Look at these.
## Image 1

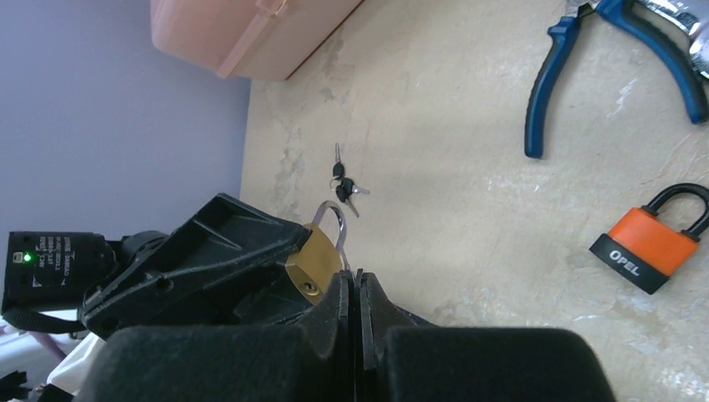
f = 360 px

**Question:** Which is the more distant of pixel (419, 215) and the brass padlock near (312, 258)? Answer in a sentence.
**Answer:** Pixel (419, 215) is deeper.

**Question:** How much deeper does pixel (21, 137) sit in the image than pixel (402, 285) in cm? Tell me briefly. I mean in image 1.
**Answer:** Looks like 14.1 cm.

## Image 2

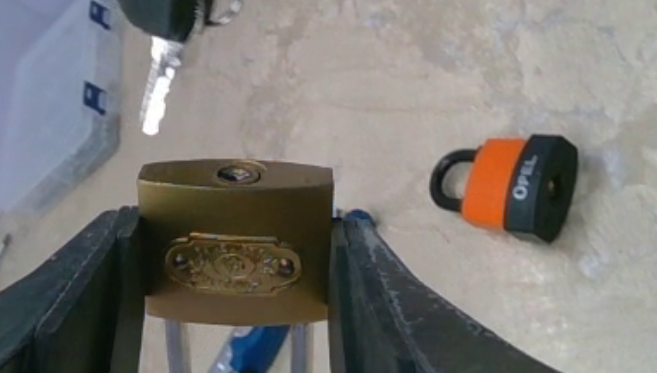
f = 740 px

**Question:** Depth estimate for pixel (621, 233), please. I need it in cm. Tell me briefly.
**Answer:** About 31.4 cm from the camera.

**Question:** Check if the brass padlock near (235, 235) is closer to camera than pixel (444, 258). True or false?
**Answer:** true

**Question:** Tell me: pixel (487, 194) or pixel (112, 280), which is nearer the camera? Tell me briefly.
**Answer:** Looks like pixel (112, 280).

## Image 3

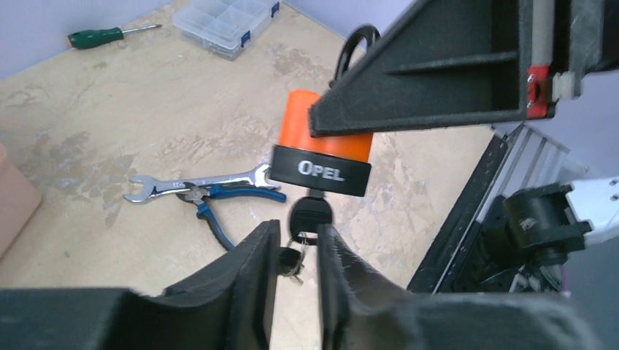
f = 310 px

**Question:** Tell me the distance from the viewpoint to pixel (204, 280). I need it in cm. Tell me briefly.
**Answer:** Estimated at 8.0 cm.

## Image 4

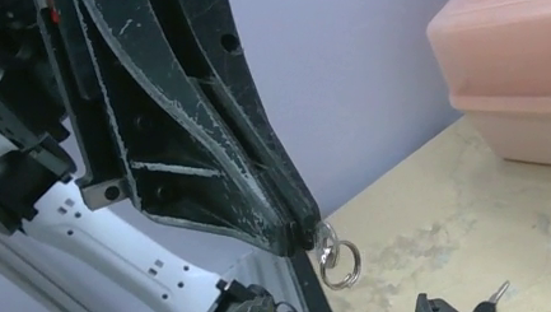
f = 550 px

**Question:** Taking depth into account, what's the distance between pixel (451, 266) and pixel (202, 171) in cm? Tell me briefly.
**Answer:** About 48.3 cm, straight-line.

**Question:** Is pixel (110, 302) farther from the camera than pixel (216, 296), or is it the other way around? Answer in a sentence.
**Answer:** Pixel (110, 302) is the farther one.

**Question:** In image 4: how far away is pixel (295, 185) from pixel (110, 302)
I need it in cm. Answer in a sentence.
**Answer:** I'd say 77.6 cm.

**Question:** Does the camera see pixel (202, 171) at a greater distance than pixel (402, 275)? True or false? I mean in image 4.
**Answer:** false

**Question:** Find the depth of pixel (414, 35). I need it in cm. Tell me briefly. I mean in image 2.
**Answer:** 44.2 cm.

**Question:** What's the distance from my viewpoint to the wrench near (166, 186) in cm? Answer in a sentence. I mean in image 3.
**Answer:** It's about 44.9 cm away.

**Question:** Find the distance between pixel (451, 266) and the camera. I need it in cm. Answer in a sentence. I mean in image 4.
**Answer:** It's roughly 61.0 cm from the lens.

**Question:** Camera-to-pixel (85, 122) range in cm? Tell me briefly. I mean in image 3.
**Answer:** Close to 48.9 cm.

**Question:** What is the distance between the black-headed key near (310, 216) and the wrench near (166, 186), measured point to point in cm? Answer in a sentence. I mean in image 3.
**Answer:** It comes to 37.0 cm.

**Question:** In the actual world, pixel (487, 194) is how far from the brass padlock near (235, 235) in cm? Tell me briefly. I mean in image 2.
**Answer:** ~22.1 cm

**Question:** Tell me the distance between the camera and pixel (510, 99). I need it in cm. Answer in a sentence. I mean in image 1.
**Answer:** That's 33.2 cm.

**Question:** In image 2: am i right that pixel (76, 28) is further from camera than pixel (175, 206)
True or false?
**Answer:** true

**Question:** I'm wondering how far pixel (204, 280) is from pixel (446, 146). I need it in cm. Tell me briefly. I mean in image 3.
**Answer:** approx 57.2 cm

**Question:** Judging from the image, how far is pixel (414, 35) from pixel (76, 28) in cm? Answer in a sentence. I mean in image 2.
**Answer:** The distance is about 39.4 cm.

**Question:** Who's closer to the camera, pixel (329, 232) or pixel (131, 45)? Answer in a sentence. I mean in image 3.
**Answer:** Pixel (329, 232) is closest.

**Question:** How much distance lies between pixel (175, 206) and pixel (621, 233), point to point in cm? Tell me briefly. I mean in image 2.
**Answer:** Somewhere around 23.3 cm.

